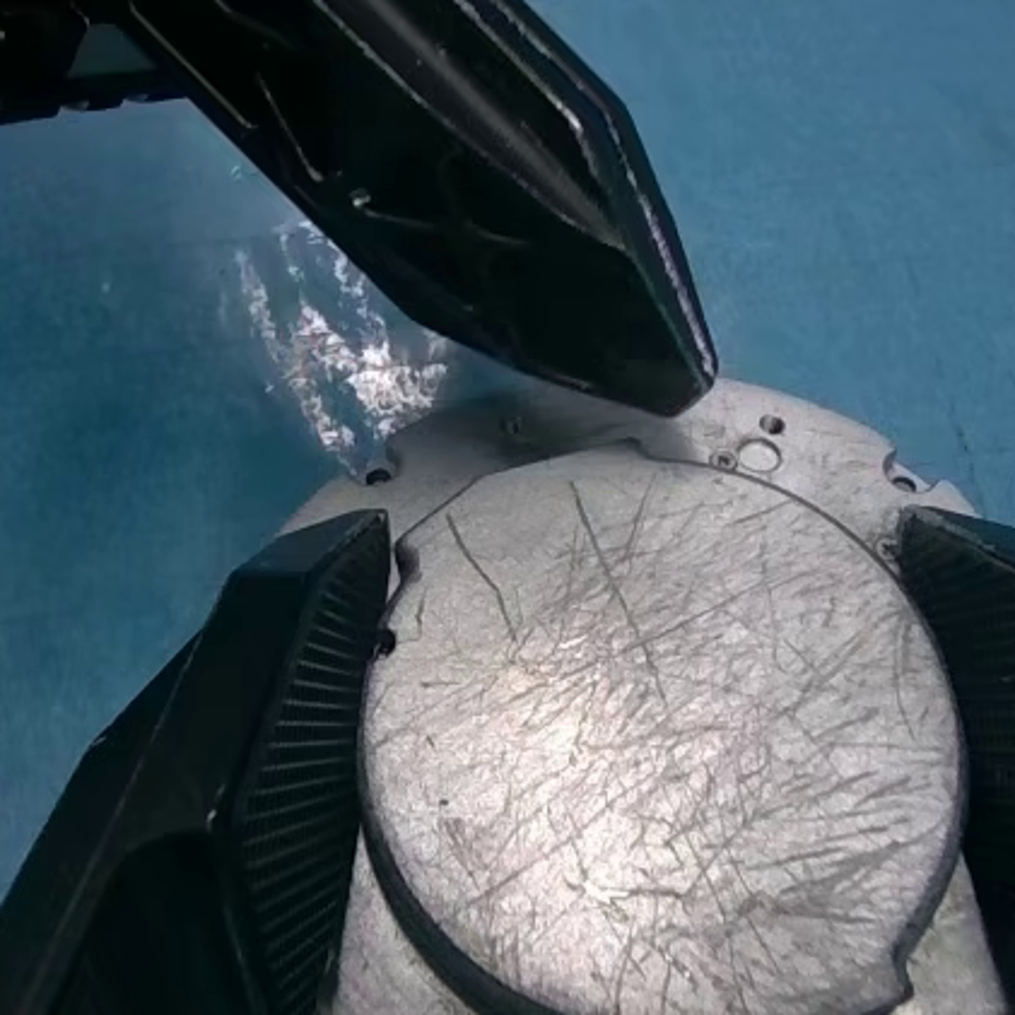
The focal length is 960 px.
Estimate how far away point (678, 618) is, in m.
0.09
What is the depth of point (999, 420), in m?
0.16
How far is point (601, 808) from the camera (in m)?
0.08
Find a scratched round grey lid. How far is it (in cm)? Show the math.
Location: (664, 751)
Opposite edges: (365, 730), (958, 730)
Span in the image = 958 - 365 = 593 px
Physical span: about 5.1 cm
Distance = focal length * physical span / span in the image = 960 * 5.1 / 593 = 8.3 cm
